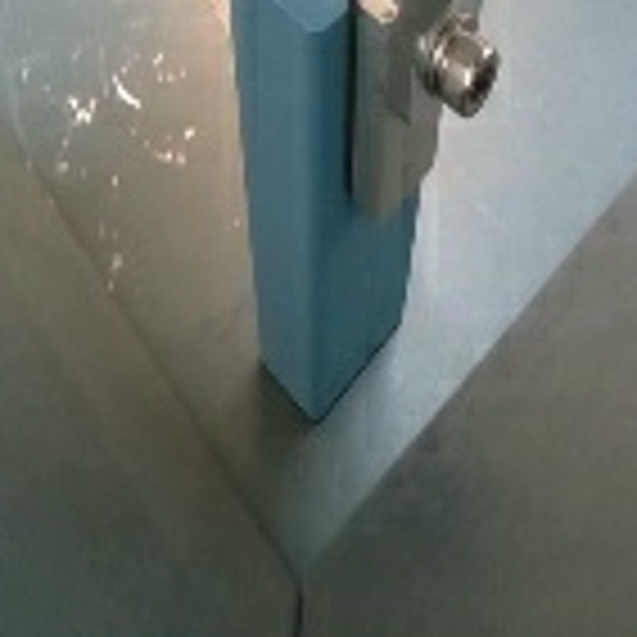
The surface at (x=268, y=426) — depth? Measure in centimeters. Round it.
About 19 centimeters.

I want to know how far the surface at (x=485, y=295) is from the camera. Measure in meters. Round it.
About 0.21 meters.

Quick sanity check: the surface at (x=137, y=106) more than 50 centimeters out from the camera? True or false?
False.

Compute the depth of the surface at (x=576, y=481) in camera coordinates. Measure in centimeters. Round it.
About 14 centimeters.

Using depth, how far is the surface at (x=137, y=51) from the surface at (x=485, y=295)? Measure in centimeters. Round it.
About 13 centimeters.

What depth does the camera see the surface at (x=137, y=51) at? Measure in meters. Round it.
About 0.24 meters.

